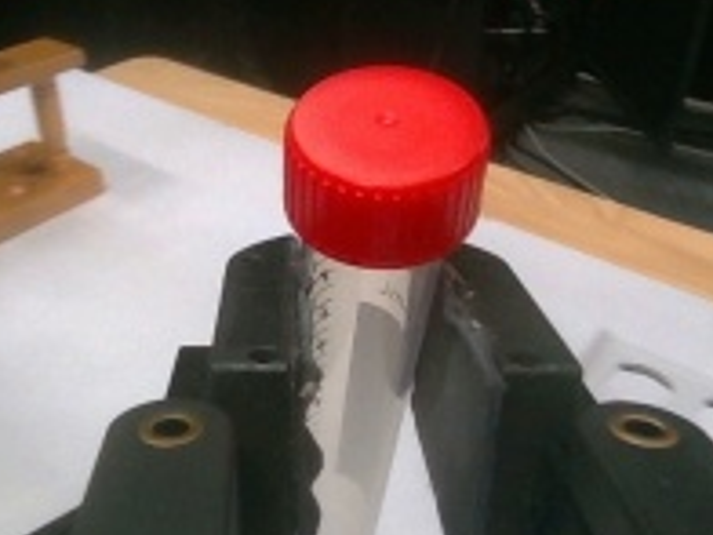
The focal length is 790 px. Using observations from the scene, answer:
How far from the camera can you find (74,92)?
1.888ft

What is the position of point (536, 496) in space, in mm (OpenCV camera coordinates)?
(17, 22, 77)

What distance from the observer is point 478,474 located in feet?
0.253

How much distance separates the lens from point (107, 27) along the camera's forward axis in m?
1.499

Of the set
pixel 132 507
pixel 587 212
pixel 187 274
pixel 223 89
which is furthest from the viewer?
pixel 223 89

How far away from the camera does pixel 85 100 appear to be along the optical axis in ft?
1.860

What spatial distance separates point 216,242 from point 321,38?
1281 mm

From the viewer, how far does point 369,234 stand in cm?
6.8

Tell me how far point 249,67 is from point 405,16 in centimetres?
35.2

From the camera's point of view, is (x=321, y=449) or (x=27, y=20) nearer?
(x=321, y=449)

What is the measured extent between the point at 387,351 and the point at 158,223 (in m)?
0.363

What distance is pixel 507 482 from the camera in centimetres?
7.6

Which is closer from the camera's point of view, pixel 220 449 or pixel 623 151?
pixel 220 449

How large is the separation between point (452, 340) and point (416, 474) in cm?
21.8

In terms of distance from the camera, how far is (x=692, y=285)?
1.402 feet

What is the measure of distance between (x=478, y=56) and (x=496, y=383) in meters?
1.673

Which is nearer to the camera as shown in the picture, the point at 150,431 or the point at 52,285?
the point at 150,431

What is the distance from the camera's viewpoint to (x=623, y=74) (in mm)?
1877

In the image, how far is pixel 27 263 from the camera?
15.30 inches

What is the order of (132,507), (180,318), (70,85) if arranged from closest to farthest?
1. (132,507)
2. (180,318)
3. (70,85)

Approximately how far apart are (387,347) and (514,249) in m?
0.342

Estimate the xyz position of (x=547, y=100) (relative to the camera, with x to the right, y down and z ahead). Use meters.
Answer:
(0.480, -0.427, 2.065)

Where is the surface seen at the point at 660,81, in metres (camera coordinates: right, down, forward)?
(0.609, -0.376, 1.657)
